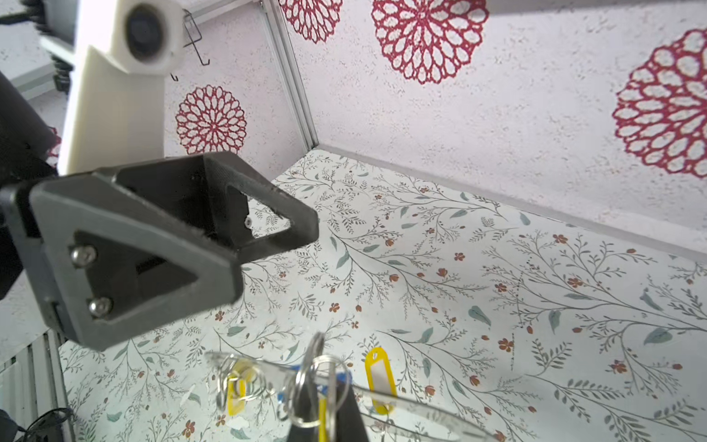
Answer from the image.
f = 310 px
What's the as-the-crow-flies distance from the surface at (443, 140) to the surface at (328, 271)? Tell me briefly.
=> Somewhere around 0.335 m.
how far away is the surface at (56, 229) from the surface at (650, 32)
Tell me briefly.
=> Somewhere around 0.552 m.
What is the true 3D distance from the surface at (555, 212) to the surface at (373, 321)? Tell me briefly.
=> It's about 0.355 m.
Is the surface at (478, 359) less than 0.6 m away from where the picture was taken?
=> Yes
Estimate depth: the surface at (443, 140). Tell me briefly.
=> Approximately 0.630 m.
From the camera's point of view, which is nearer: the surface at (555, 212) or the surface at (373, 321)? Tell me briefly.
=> The surface at (373, 321) is closest.
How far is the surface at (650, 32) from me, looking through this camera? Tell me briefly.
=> 0.374 m.
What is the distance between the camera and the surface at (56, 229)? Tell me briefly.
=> Somewhere near 0.101 m.
